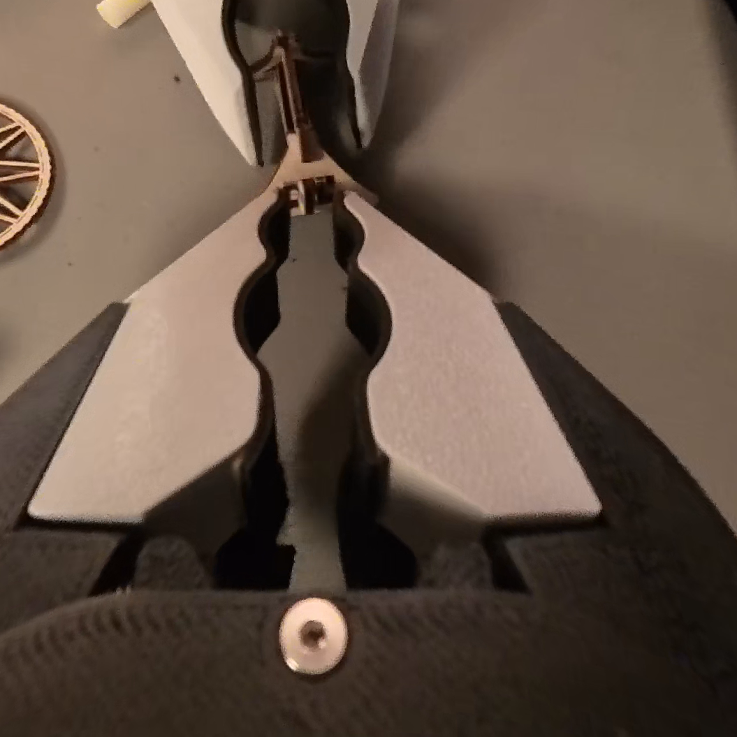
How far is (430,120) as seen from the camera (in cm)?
17.2

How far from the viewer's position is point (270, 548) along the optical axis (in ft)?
0.482

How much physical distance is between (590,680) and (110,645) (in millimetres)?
41

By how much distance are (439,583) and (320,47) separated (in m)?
0.173

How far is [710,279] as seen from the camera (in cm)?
16.5

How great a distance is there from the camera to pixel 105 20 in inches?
6.76

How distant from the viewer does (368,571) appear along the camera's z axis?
0.483 feet

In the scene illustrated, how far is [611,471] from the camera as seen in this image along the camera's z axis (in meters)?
0.076

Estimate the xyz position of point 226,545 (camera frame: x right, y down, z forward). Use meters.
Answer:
(-0.036, 0.041, 0.146)

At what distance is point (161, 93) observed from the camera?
0.169 metres

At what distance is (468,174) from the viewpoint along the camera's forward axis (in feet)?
0.554

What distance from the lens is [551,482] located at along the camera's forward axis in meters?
0.074

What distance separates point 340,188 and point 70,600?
0.359 ft

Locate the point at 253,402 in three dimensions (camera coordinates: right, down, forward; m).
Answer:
(-0.017, 0.004, 0.079)

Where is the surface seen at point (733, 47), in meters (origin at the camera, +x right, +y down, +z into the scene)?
(0.121, -0.109, 0.181)
